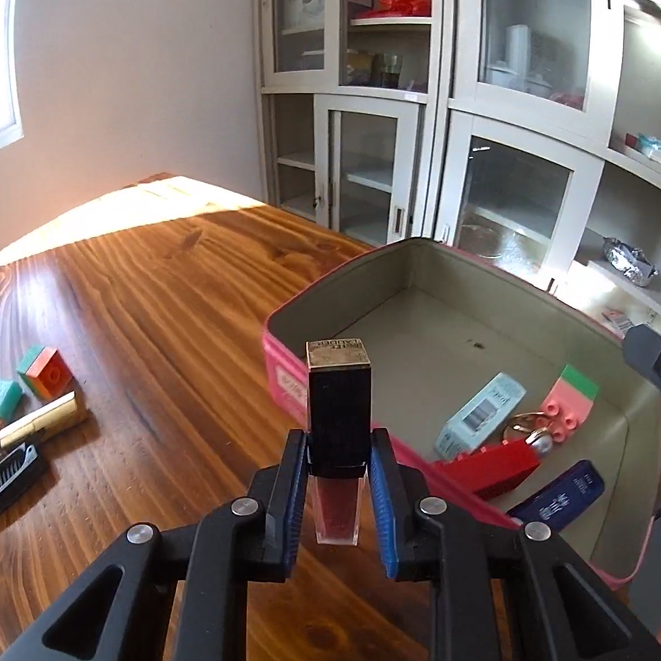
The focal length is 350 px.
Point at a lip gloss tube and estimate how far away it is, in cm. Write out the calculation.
Location: (338, 419)
Edges: (307, 442), (369, 442)
Apparent size = 369 - 307 = 62 px
True size ≈ 2.0 cm
Depth = focal length · true size / apparent size = 350 · 2.0 / 62 = 11.3 cm
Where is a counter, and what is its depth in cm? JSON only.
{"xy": [142, 322], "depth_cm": 28.5}
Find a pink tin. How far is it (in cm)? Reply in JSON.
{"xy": [283, 379], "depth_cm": 19.6}
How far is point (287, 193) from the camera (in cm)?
154.9
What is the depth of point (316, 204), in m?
1.316
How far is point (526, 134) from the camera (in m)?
0.642
